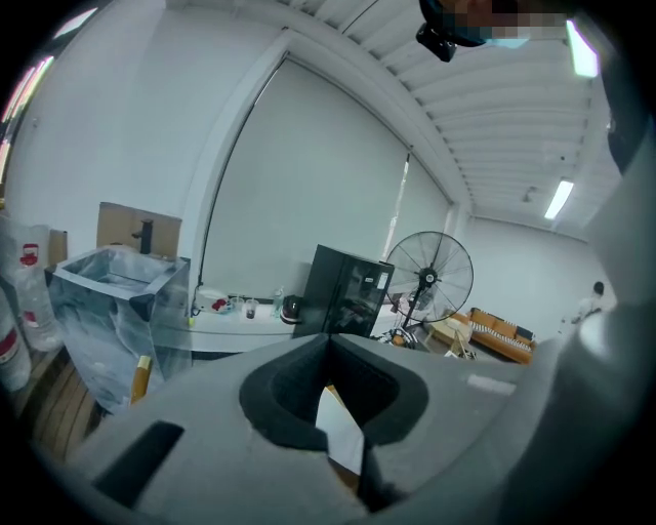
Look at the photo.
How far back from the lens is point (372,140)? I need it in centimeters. about 138.7 centimeters
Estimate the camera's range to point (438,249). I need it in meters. about 1.197 meters
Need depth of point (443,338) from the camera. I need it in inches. about 63.1 inches
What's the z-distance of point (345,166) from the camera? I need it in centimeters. about 131.8 centimeters
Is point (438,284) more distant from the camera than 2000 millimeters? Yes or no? no
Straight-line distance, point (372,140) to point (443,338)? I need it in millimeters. about 2529 millimeters
